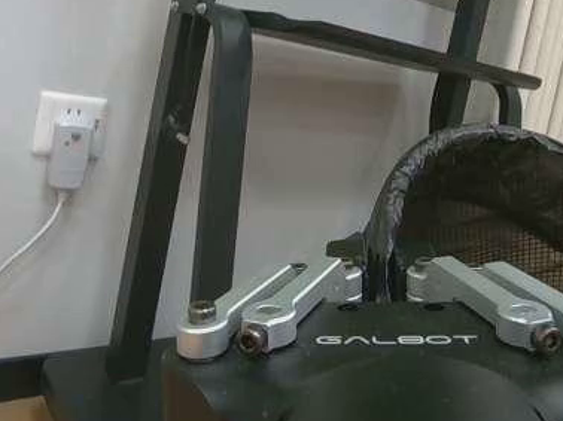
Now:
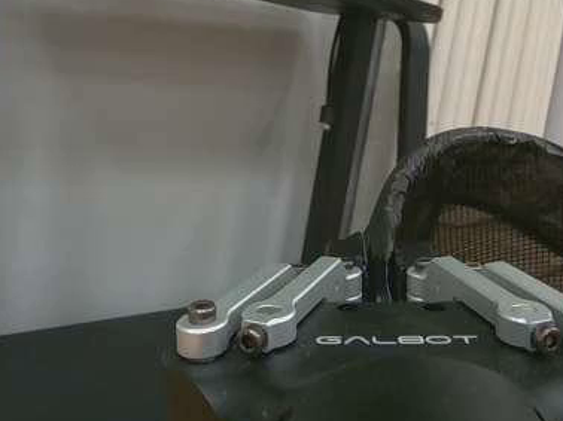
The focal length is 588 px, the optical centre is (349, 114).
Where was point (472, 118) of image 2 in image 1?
hidden
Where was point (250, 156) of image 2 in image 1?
[355, 190]
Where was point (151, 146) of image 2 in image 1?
[282, 181]
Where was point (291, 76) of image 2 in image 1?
[390, 122]
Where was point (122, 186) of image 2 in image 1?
[259, 214]
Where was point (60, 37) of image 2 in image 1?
hidden
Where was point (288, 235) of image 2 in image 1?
hidden
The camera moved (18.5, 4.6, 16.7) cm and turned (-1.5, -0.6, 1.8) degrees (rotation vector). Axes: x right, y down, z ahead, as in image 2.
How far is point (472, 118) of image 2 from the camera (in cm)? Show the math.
Match in image 1: hidden, so can't triangulate
Estimated depth: about 102.5 cm
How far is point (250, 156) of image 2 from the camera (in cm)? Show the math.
Match in image 1: (355, 190)
Lens distortion: small
With the camera's turn undone = (355, 190) rotated by (1.5, 0.6, -1.8) degrees = (363, 174)
Shift in x = 363 - 250 = 113 px
Pixels from centre = 363 - 349 = 14 px
Depth = (focal length * move right - pixels from centre * move ahead) / shift = (588 * 18.5 - 14 * 16.7) / 113 = (10878 - 233.8) / 113 = 10644.2 / 113 = 94.2 cm
